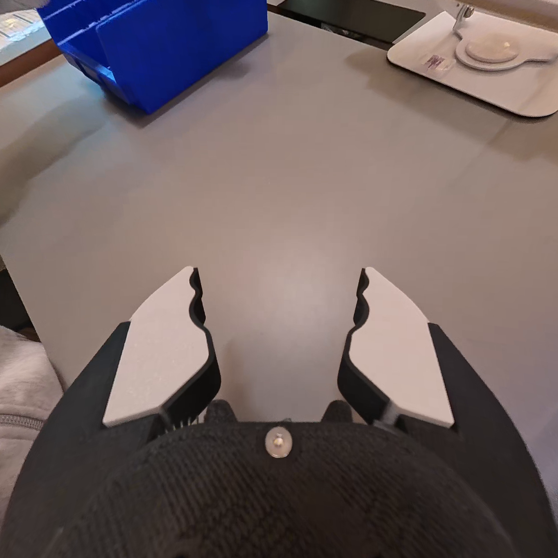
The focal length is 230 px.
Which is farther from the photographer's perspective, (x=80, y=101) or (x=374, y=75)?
(x=80, y=101)

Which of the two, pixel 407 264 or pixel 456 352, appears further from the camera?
pixel 407 264

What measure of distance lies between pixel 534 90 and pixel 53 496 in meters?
0.496

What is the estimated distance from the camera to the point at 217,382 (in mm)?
77

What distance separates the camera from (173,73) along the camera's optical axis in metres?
0.345

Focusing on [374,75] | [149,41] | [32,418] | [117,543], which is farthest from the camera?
[374,75]

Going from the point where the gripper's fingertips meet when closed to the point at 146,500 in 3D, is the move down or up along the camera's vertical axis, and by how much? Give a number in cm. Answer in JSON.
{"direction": "down", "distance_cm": 4.7}

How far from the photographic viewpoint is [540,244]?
0.212 m

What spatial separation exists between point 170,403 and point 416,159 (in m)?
0.324

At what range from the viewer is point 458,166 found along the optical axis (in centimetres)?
25.5

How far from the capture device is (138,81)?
32.1 centimetres

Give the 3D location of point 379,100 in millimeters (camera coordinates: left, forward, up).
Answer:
(-134, 311, 237)

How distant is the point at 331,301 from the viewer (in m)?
0.215

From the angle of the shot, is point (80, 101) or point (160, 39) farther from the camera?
point (80, 101)

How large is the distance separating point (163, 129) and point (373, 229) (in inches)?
13.07

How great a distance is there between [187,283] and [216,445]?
2.87 inches

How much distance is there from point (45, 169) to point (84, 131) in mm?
82

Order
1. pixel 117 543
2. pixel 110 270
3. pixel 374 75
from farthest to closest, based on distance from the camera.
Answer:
1. pixel 374 75
2. pixel 110 270
3. pixel 117 543

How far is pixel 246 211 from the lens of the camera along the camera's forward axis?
0.876 feet

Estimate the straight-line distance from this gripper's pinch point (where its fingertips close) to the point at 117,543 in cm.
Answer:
12.1

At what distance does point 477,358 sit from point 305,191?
0.731 ft

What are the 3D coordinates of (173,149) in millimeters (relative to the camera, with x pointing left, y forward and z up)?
(145, 323, 178)

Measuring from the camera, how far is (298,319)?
0.212 metres

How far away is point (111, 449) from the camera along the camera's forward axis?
0.052m

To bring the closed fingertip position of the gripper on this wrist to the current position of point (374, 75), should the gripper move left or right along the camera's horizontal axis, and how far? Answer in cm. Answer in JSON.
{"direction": "right", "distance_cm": 13.5}

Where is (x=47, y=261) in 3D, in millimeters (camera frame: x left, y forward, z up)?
(269, 272, 20)

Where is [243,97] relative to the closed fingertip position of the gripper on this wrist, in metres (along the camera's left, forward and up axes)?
(0.054, 0.205, 0.264)
